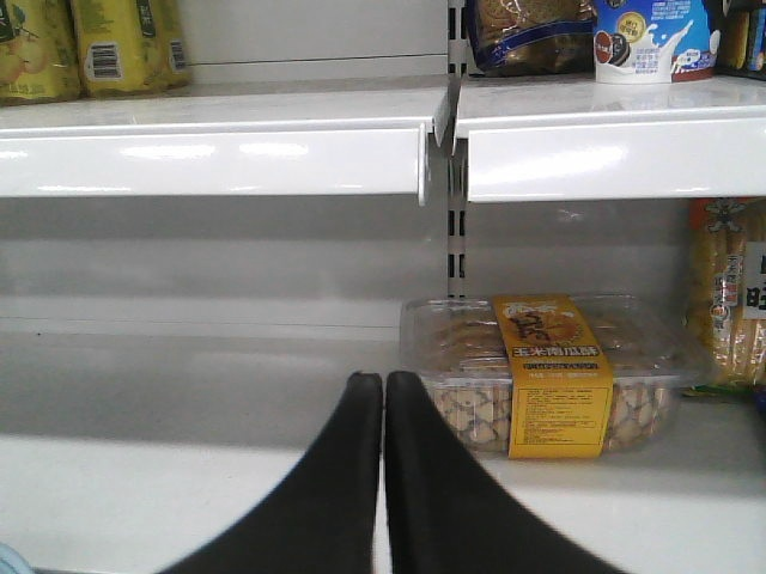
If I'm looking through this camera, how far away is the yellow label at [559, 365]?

roughly 44.5 cm

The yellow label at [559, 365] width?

roughly 7.3 cm

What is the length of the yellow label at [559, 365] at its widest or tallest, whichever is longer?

roughly 14.9 cm

